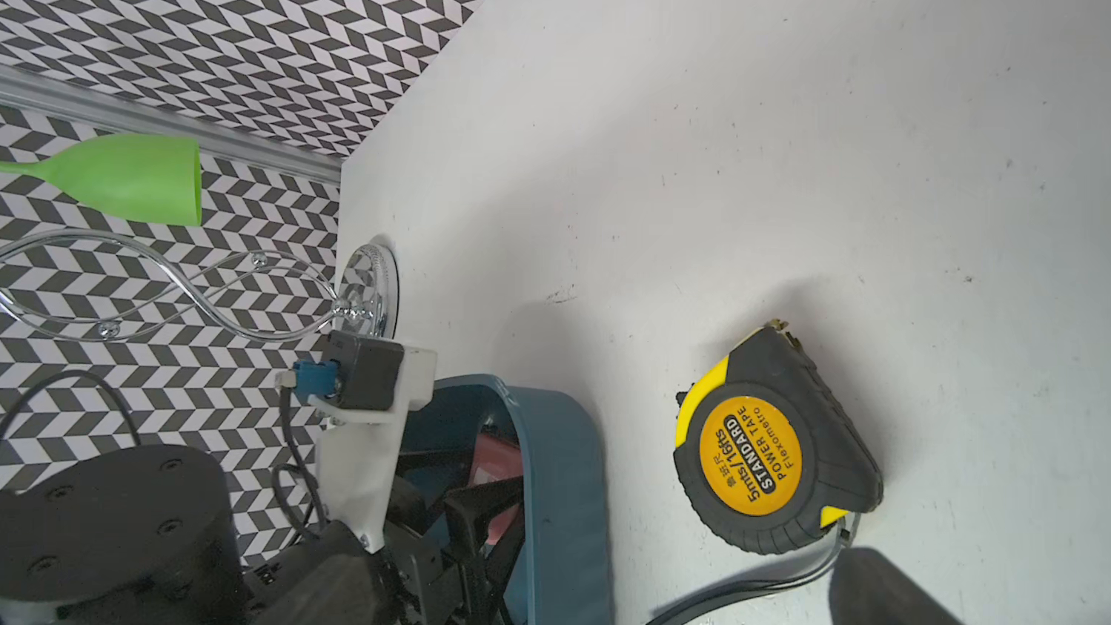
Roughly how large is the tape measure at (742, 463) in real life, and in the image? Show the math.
Physical size ≈ 6.7 cm
Opposite edges: (688, 498), (839, 404)
Apparent size = sqrt((839 - 688)^2 + (498 - 404)^2) = 178 px
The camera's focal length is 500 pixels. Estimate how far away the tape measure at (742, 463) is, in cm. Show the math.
Depth = focal length * physical size / apparent size = 500 * 6.7 / 178 = 18.8 cm
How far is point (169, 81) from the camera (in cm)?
56.9
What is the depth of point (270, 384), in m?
0.68
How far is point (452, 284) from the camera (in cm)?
43.6
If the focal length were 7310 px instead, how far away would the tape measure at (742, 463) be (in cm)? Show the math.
Depth = focal length * physical size / apparent size = 7310 * 6.7 / 178 = 275.2 cm
